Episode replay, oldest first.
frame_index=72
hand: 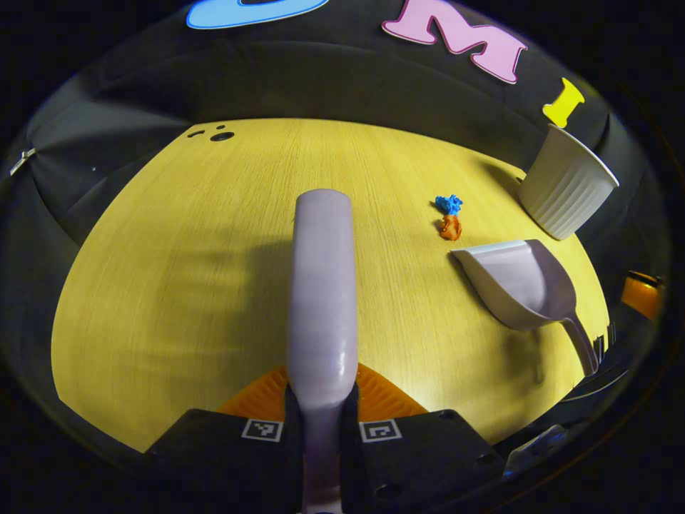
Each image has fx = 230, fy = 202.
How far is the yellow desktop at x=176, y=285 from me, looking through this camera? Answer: Roughly 17.7 cm
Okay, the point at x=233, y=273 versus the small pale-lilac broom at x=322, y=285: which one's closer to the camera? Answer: The small pale-lilac broom at x=322, y=285
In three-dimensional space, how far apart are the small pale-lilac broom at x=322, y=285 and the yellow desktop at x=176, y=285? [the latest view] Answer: Roughly 16.4 cm
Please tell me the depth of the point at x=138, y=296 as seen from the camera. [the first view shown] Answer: Roughly 15.8 cm
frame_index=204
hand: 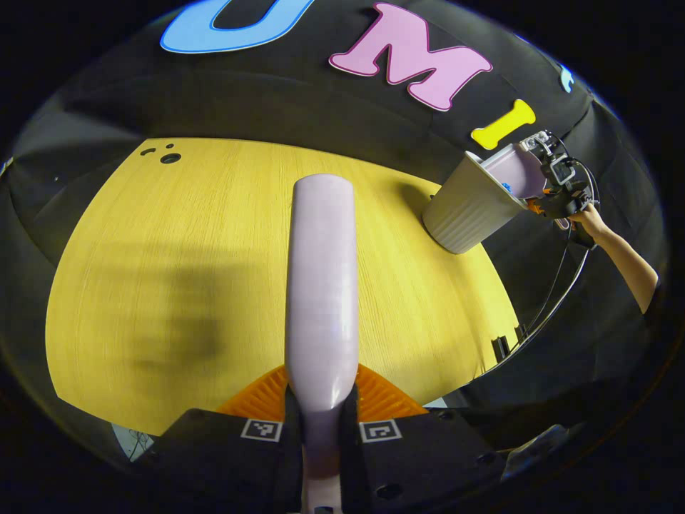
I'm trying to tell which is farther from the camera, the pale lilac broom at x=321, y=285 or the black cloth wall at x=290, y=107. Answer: The black cloth wall
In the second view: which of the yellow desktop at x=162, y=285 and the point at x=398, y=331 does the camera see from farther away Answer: The point at x=398, y=331
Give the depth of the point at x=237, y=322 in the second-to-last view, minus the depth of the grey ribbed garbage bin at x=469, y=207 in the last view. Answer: -29.1 cm
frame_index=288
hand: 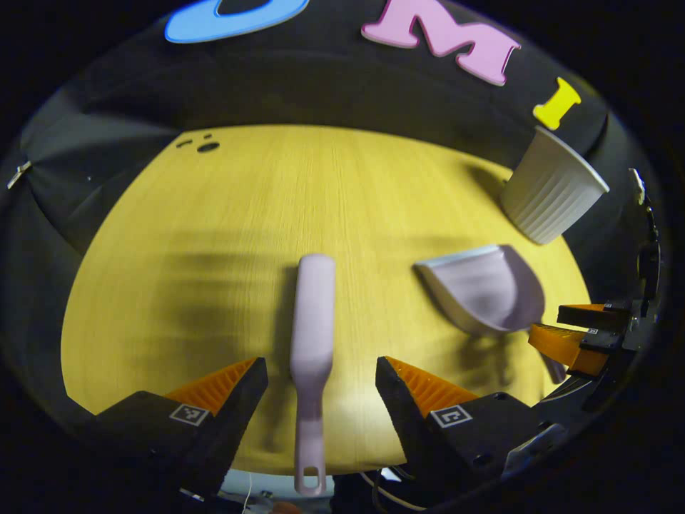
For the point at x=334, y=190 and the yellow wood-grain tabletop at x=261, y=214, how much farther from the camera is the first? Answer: Roughly 4.9 cm
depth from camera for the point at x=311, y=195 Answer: Roughly 34.1 cm
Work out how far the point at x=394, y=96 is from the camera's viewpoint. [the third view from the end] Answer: Roughly 38.4 cm
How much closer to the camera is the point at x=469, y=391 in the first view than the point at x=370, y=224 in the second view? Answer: 32.5 cm
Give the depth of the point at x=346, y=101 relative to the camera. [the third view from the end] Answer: Roughly 40.0 cm
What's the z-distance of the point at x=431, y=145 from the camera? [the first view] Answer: Roughly 46.0 cm
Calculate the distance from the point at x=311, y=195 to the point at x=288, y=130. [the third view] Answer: Roughly 27.9 cm
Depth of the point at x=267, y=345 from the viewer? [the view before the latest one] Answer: Roughly 26.1 cm
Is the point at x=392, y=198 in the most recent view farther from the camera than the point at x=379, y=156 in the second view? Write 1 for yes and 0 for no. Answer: 0
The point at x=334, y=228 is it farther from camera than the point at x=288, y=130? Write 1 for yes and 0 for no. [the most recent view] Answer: 0
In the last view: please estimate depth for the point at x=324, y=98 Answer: Roughly 39.6 cm
